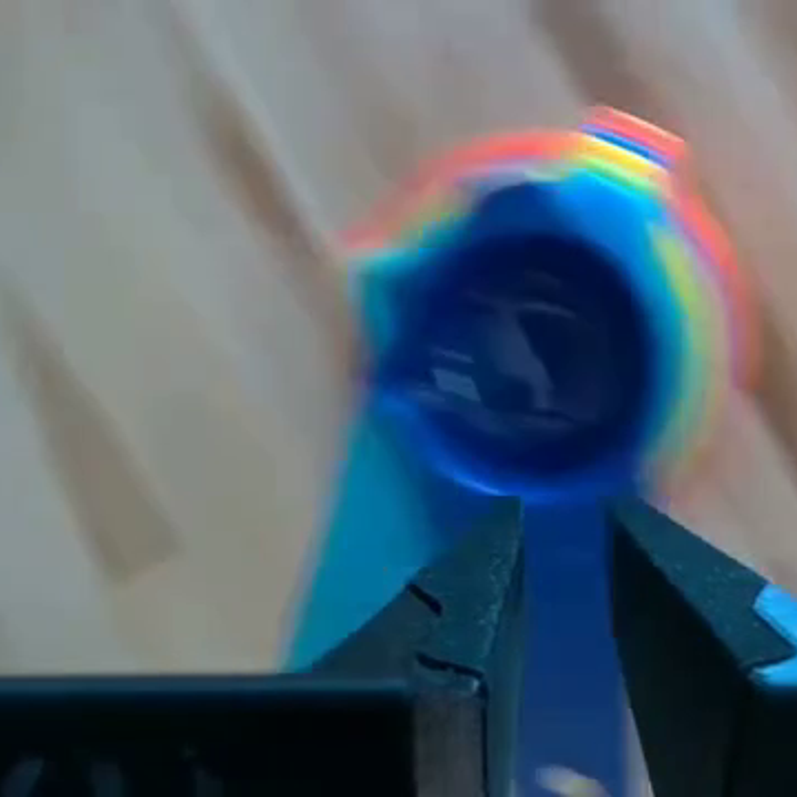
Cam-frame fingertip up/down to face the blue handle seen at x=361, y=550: down
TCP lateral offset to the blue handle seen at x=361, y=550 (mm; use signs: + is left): 40
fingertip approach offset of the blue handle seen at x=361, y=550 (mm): 34
